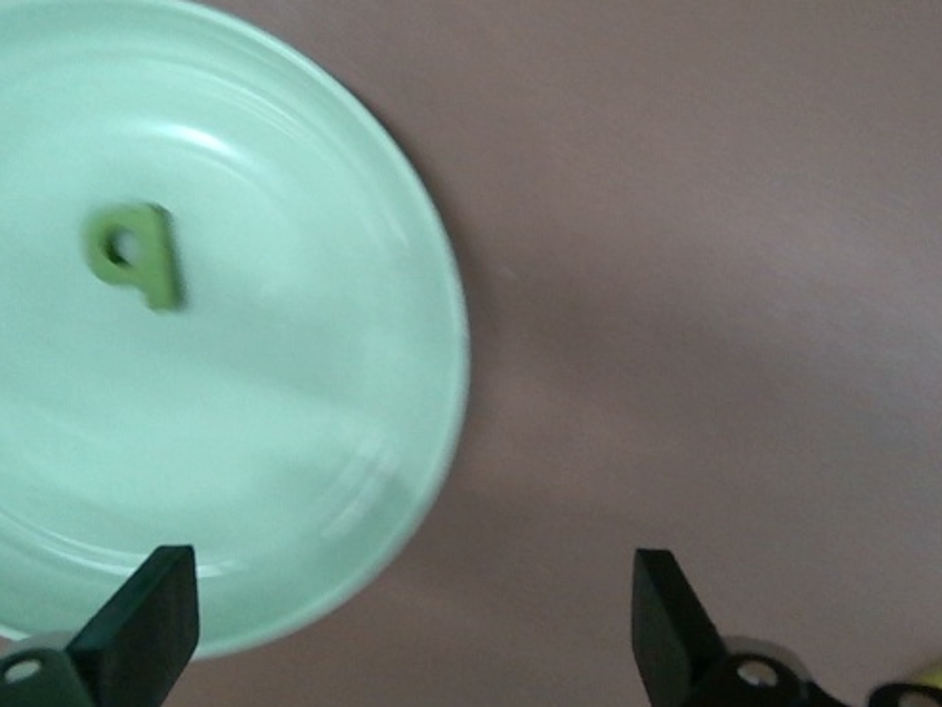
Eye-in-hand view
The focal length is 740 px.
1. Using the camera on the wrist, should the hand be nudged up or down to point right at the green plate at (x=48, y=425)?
up
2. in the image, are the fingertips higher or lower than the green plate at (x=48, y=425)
lower
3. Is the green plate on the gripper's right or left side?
left
